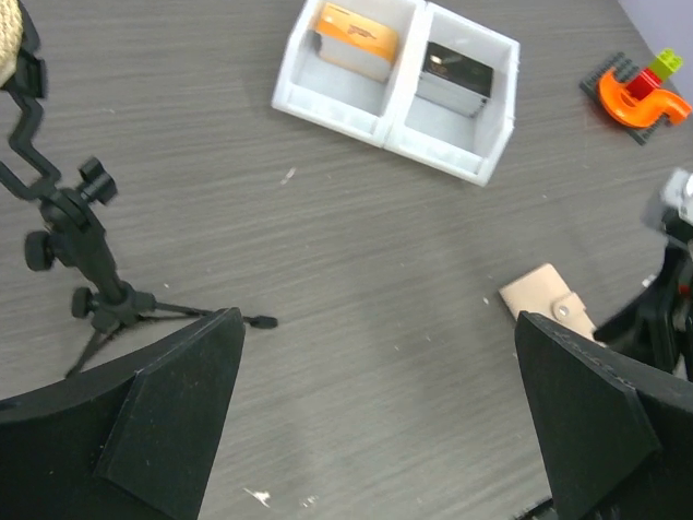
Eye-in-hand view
Input: depth of the spot at (469, 75)
(in cm)
Output: 55cm
Input: Find how much deeper the spot at (607, 51) is than the spot at (57, 436) in this image. (in cm)
Output: 64cm
Input: Of the spot at (463, 461) and the spot at (644, 380), which sits deeper in the scene?
Output: the spot at (463, 461)
